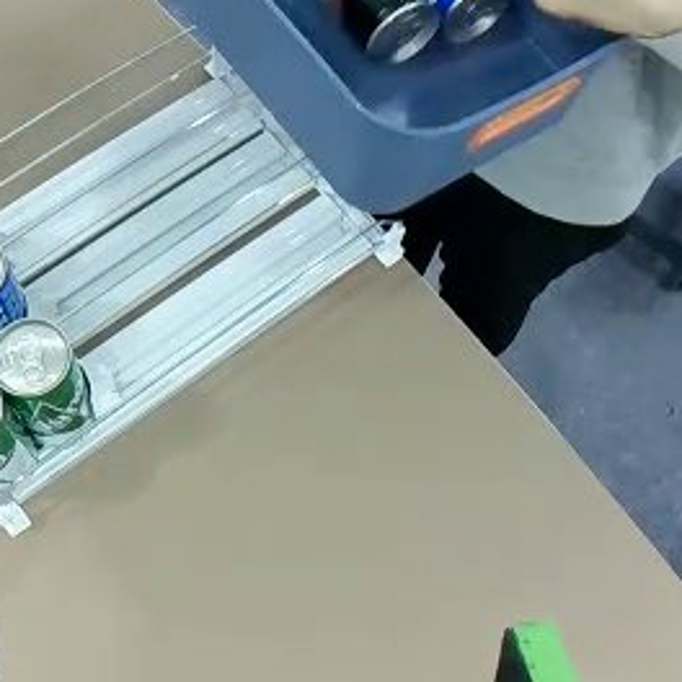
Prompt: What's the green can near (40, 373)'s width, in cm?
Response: 5.0

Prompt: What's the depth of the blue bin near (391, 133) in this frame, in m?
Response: 0.462

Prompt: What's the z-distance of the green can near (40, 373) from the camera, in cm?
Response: 56.1

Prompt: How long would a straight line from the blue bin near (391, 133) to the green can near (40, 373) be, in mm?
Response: 254

